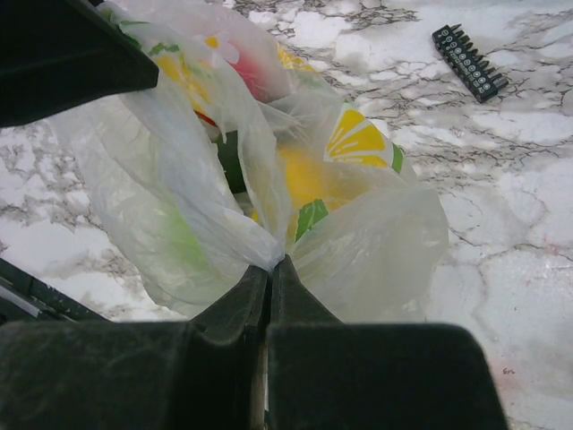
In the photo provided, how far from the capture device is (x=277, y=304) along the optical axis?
9.2 cm

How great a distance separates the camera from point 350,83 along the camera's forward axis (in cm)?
33.2

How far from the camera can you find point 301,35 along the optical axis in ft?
1.189

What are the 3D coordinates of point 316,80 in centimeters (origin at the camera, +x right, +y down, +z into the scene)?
(2.4, -12.1, 31.0)

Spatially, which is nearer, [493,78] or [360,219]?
[360,219]

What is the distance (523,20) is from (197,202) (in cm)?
31.5

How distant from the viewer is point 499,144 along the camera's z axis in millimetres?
276

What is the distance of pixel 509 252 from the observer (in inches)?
10.24

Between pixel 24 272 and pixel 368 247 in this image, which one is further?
pixel 24 272

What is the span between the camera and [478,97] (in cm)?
28.3

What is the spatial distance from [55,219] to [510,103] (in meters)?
0.510

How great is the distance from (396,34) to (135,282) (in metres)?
0.363

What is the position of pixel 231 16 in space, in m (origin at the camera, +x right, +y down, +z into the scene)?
(-0.049, -0.169, 0.295)

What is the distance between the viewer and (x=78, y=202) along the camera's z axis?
17.06 inches

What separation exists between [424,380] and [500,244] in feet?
0.904

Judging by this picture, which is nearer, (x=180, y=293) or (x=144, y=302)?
(x=180, y=293)

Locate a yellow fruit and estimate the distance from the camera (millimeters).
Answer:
(299, 174), 230 millimeters

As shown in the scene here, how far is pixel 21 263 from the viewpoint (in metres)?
0.450
